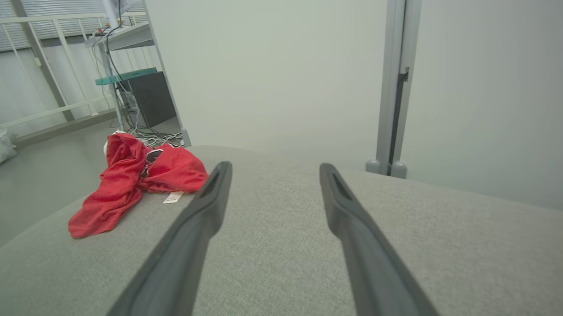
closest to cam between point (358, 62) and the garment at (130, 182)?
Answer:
garment at (130, 182)
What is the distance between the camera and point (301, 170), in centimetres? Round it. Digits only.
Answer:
44
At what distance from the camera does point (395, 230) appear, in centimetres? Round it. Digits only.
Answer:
27
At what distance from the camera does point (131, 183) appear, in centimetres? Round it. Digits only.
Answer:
37
